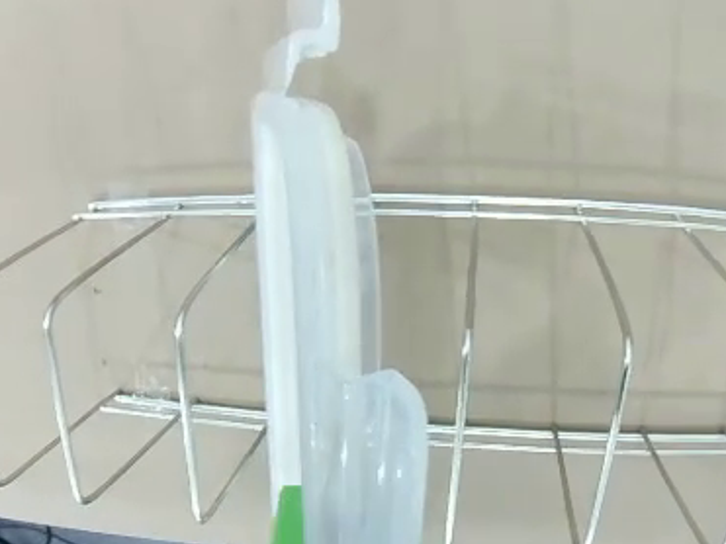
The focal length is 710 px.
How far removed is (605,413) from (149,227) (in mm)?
194

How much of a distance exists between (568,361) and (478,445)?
5.0 centimetres

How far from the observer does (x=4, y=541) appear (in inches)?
57.64

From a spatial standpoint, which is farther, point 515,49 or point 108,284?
point 108,284

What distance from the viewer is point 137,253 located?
27.4 cm

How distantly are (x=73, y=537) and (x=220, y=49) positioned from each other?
1527 millimetres

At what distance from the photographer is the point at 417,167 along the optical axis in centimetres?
24.8

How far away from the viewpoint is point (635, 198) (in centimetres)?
24.0

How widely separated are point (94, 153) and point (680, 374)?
244 millimetres

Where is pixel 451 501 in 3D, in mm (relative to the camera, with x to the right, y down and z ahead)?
(37, 94, 280)

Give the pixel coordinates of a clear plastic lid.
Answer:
(310, 251)

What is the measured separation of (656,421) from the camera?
0.864 ft

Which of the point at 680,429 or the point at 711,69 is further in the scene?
the point at 680,429

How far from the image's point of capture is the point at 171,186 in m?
0.26

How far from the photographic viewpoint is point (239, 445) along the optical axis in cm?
28.9

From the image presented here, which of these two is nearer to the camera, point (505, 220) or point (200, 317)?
point (505, 220)

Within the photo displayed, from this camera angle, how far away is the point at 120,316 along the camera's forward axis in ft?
0.93

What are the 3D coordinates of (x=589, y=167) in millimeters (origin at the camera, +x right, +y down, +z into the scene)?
(80, -37, 239)
